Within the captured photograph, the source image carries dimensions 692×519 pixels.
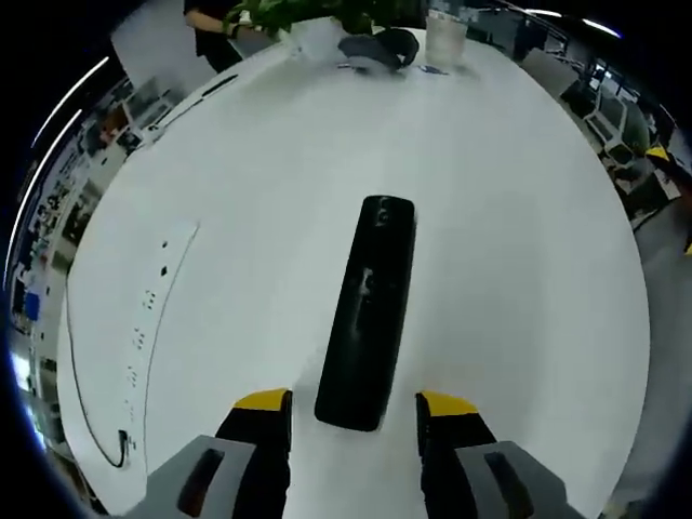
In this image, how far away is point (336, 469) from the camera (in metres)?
0.11

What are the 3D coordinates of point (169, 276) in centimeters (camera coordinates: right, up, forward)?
(-18.5, 0.2, 16.8)

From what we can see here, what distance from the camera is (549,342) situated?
4.95 inches

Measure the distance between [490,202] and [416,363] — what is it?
149 millimetres

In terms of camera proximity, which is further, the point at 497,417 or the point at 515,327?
the point at 515,327

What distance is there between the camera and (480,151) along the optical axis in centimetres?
19.4

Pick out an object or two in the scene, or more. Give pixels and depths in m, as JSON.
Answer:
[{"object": "remote control", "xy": [368, 314], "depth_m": 0.131}, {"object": "big white round table", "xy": [508, 260], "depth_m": 0.151}]

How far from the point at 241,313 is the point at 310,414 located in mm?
87

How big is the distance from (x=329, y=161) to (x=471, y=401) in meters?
0.23

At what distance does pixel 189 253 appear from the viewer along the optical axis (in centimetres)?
17.4

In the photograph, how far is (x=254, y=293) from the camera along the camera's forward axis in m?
0.16

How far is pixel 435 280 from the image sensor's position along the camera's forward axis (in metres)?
0.15

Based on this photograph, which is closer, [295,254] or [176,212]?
[295,254]

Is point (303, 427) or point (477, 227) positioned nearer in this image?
point (303, 427)

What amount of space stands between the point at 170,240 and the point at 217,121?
24.5cm

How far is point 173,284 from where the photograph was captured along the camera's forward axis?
0.17m

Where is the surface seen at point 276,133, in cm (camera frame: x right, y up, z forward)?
(-9.9, 17.5, 22.4)

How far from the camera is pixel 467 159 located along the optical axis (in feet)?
0.62
